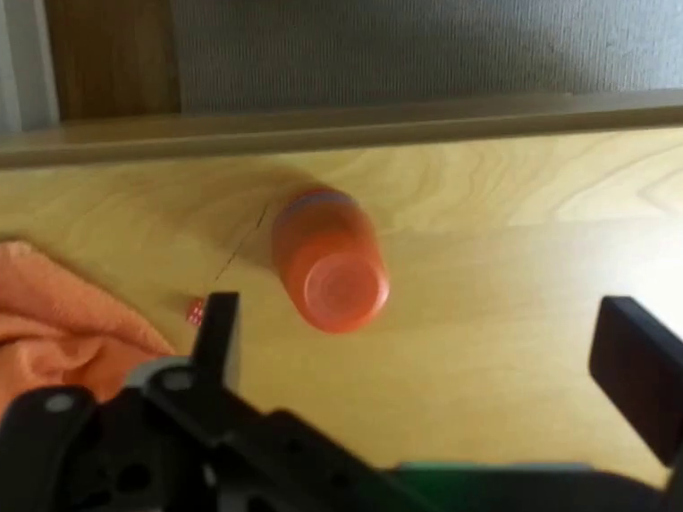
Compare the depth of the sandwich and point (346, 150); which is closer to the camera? can't see any sandwich
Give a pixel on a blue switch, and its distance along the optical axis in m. not in frame
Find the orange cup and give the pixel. (343, 289)
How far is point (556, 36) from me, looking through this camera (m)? about 1.237 m
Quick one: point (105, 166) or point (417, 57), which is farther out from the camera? point (417, 57)
